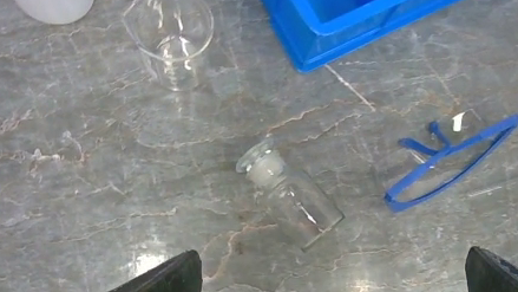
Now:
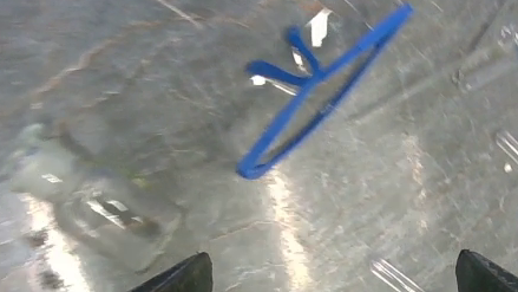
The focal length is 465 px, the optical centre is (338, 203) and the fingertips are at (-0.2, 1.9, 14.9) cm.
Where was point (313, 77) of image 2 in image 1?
[444, 150]
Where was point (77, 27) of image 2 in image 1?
[303, 96]
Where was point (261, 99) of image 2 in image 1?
[403, 163]
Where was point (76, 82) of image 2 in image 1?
[293, 126]
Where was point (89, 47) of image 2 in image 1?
[307, 109]
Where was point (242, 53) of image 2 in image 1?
[397, 132]
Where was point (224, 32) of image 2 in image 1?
[388, 116]
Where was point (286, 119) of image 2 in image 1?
[419, 175]
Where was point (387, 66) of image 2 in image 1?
[497, 163]
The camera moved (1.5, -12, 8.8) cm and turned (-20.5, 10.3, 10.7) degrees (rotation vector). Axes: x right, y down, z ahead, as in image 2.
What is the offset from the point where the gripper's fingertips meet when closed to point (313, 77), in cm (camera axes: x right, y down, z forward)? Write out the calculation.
Same point in image 1: (444, 150)
Lens distortion: small
Without the rotation = (444, 150) rotated by (20.5, -10.3, -10.7) degrees = (336, -43)
Shift in y = -43 − 77 = -120 px
Pixels from centre = -43 − 203 = -246 px
Depth = (focal length × move down − pixels from centre × move ahead) ÷ shift = (465 × (-12) − (-246) × 8.8) ÷ (-120) = (-5580 − (-2164.8)) ÷ (-120) = -3415.2 ÷ (-120) = 28.5 cm
Right of the camera = (x − centre x) × depth ÷ focal length = (313 − 338) × 28.5 ÷ 465 = -1.5 cm
Down from the camera = (y − centre y) × depth ÷ focal length = (77 − 203) × 28.5 ÷ 465 = -7.7 cm
Offset = (right, down, depth) − fingertips = (-1.5, -7.7, 28.5) − (-0.2, 1.9, 14.9) = (-1.3, -9.6, 13.6) cm
Between the fingers? no
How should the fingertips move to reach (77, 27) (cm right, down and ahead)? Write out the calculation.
Same point in image 1: (303, 96)
Lens distortion: small
Without the rotation = (303, 96) rotated by (20.5, -10.3, -10.7) degrees = (161, -92)
Shift in y = -92 − 27 = -119 px
Pixels from centre = -92 − 203 = -295 px
Depth = (focal length × move down − pixels from centre × move ahead) ÷ shift = (465 × (-12) − (-295) × 8.8) ÷ (-119) = (-5580 − (-2596)) ÷ (-119) = -2984 ÷ (-119) = 25.1 cm
Right of the camera ≈ -14.3 cm
Down from the camera ≈ -9.6 cm
Offset = (right, down, depth) − fingertips = (-14.3, -9.6, 25.1) − (-0.2, 1.9, 14.9) = (-14.1, -11.5, 10.2) cm
Between the fingers? no
